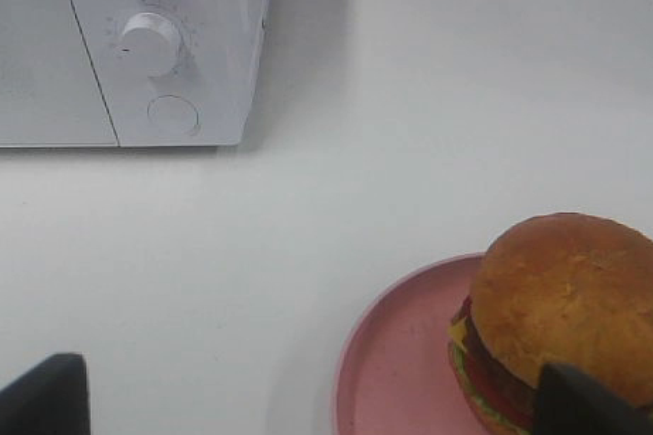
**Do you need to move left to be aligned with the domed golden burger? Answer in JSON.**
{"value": false}

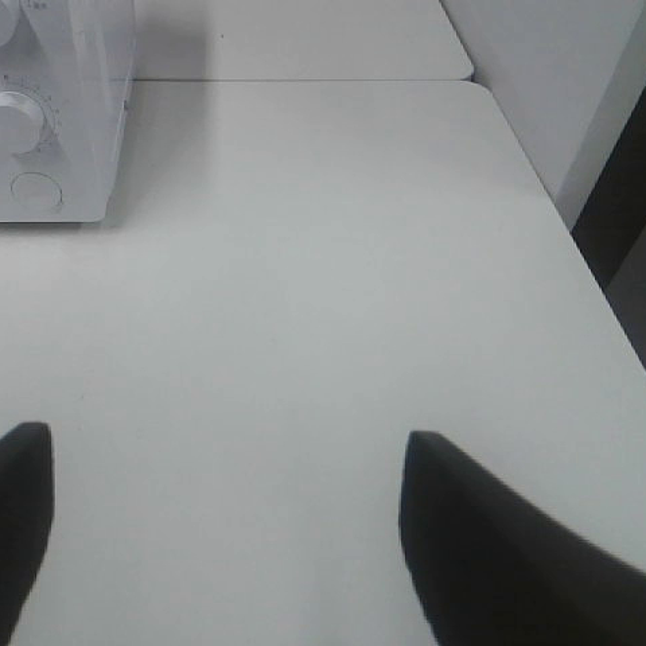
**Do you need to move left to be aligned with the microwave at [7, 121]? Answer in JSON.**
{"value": true}

